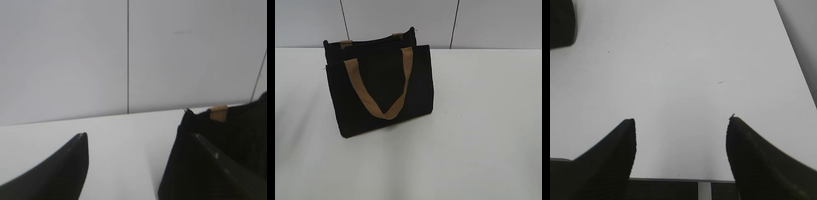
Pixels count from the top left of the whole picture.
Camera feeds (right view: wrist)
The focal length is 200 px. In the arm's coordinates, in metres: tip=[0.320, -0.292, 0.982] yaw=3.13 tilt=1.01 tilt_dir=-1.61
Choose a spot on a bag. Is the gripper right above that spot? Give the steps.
Bag: at (562, 23)
Where the gripper would land: (673, 188)
Offset right in the image ≈ -0.208 m
Offset up in the image ≈ 0.275 m
Image right, in the arm's axes = (cos(yaw), sin(yaw)) = (cos(3.13), sin(3.13)) = (-1.000, 0.012)
Image up, in the arm's axes = (-sin(yaw), cos(yaw)) = (-0.012, -1.000)
Move = offset right × image right + offset up × image up = -0.208 × (-1.000, 0.012) + 0.275 × (-0.012, -1.000) = (0.205, -0.277) m
New position = tip + move = (0.320, -0.292) + (0.205, -0.277) = (0.525, -0.569) m
Distance to move = √(0.205² + (-0.277)²) = 0.345 m
Lined up (within 0.02 m)? 0.345 ≥ 0.02, so no
